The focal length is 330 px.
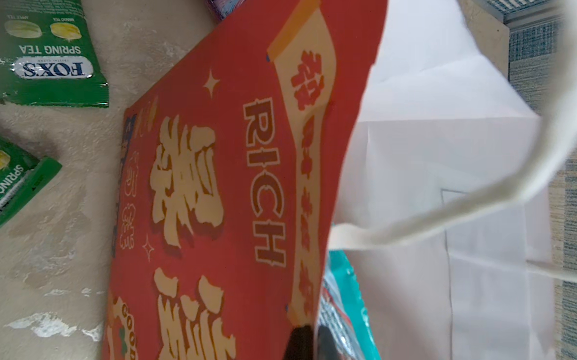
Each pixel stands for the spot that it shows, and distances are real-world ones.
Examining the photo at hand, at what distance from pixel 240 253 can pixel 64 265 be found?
0.230m

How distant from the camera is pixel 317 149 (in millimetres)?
82

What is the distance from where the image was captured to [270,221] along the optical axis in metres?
0.098

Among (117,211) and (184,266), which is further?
(117,211)

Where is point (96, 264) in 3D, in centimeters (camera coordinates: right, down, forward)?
(-15.5, 6.4, 28.6)

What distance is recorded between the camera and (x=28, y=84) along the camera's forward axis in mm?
235

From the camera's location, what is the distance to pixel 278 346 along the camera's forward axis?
0.306 ft

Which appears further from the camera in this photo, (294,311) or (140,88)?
(140,88)

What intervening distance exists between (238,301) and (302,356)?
39 millimetres

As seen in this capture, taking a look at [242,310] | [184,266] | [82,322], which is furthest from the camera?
[82,322]

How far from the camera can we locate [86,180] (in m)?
0.278

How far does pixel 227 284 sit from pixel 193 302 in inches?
1.23

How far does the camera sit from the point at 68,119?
269 millimetres

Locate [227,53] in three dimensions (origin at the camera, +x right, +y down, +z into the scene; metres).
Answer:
(-0.023, -0.046, 0.126)

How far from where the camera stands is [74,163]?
0.273m

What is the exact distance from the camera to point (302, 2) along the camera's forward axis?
3.58 inches

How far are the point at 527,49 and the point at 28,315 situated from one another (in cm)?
93.6

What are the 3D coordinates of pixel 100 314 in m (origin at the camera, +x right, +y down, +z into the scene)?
(-0.153, 0.102, 0.290)

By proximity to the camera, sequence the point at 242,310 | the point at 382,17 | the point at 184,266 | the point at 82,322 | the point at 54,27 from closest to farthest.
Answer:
1. the point at 382,17
2. the point at 242,310
3. the point at 184,266
4. the point at 54,27
5. the point at 82,322

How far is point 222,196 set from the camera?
123mm

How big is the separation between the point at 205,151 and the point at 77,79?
0.175 meters

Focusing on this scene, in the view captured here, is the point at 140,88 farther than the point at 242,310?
Yes

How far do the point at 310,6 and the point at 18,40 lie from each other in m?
0.232
